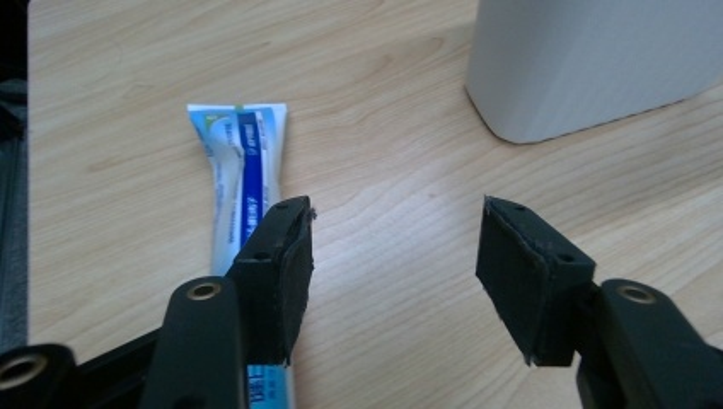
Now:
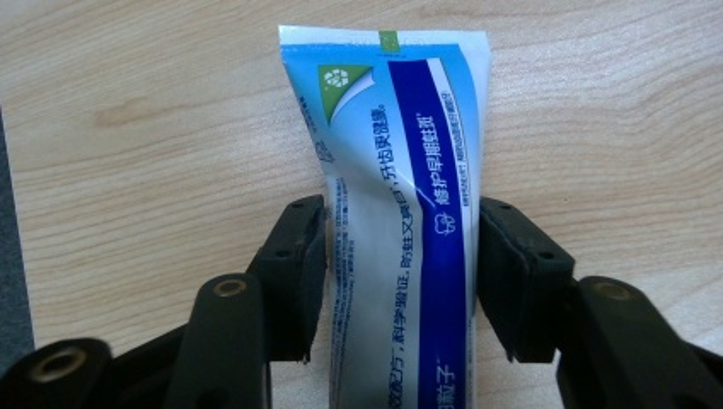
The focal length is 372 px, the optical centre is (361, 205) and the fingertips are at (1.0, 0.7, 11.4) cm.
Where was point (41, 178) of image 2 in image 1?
[50, 202]
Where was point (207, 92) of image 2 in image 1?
[152, 148]
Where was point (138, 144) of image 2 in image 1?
[112, 176]
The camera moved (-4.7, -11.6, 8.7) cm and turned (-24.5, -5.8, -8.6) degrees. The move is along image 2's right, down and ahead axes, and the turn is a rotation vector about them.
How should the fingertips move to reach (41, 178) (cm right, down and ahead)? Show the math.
Same point in image 1: (50, 202)
Lens distortion: small
Corrected for the turn = (50, 202) rotated by (24.5, 5.8, 8.6) degrees = (92, -9)
Parallax in y = -9 - 178 = -187 px
Pixels from centre = -9 - 205 = -214 px
Depth = (focal length * move down - pixels from centre * move ahead) / parallax = (372 * (-11.6) - (-214) * 8.7) / (-187) = (-4315.2 - (-1861.8)) / (-187) = -2453.4 / (-187) = 13.1 cm
Right of the camera = (x - centre x) * depth / focal length = (41 - 361) * 13.1 / 372 = -11.3 cm
Down from the camera = (y - centre y) * depth / focal length = (178 - 205) * 13.1 / 372 = -1.0 cm
From the fingertips = (right, down, depth) - fingertips = (-11.3, -1.0, 13.1) - (1.0, 0.7, 11.4) = (-12.3, -1.7, 1.7) cm
Between the fingers? no
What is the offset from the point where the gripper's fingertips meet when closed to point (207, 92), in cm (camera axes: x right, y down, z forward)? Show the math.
Same point in image 1: (152, 148)
Lens distortion: small
Corrected for the turn = (152, 148) rotated by (24.5, 5.8, 8.6) degrees = (190, -64)
Parallax in y = -64 - 92 = -156 px
Pixels from centre = -64 - 205 = -269 px
Depth = (focal length * move down - pixels from centre * move ahead) / parallax = (372 * (-11.6) - (-269) * 8.7) / (-156) = (-4315.2 - (-2340.3)) / (-156) = -1974.9 / (-156) = 12.7 cm
Right of the camera = (x - centre x) * depth / focal length = (207 - 361) * 12.7 / 372 = -5.3 cm
Down from the camera = (y - centre y) * depth / focal length = (92 - 205) * 12.7 / 372 = -3.9 cm
From the fingertips = (right, down, depth) - fingertips = (-5.3, -3.9, 12.7) - (1.0, 0.7, 11.4) = (-6.3, -4.6, 1.3) cm
Between the fingers? no
